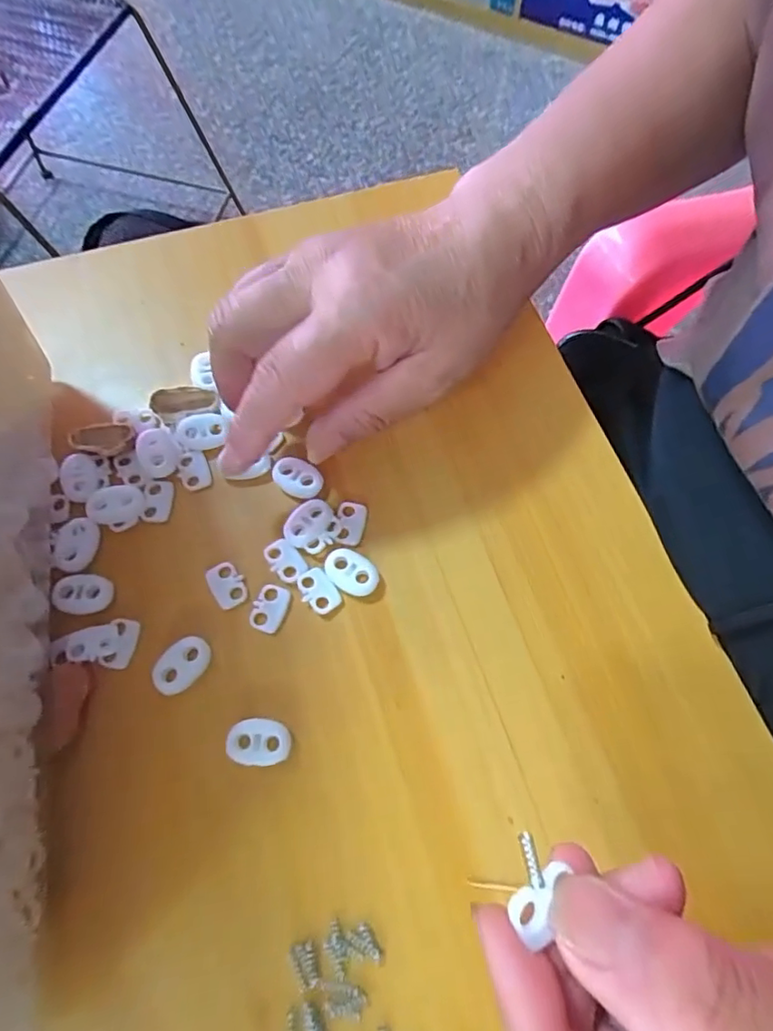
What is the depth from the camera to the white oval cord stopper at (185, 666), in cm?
20.4
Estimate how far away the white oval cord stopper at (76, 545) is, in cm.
22.0
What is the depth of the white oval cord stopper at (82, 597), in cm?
21.2
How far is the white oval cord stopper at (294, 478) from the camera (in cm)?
23.2
